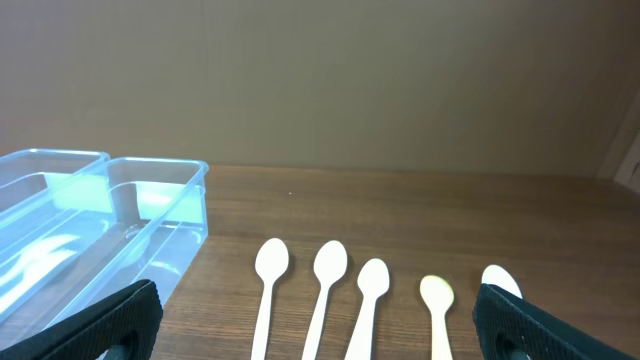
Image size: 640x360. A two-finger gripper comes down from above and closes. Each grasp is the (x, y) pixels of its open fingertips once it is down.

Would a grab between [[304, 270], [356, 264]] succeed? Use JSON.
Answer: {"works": true}

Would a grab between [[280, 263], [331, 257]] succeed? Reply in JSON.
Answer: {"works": false, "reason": "finger_hits_object"}

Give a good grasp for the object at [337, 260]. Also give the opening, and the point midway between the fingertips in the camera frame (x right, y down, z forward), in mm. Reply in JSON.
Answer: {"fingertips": [[305, 269], [355, 269]], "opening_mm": 57, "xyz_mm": [15, 104, 371]}

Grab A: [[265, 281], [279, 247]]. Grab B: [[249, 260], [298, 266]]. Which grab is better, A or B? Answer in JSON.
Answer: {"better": "B", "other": "slips"}

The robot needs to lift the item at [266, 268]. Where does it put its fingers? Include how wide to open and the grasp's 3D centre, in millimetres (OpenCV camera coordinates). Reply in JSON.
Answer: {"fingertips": [[247, 266], [296, 264]], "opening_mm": 56, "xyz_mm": [-52, 101, 375]}

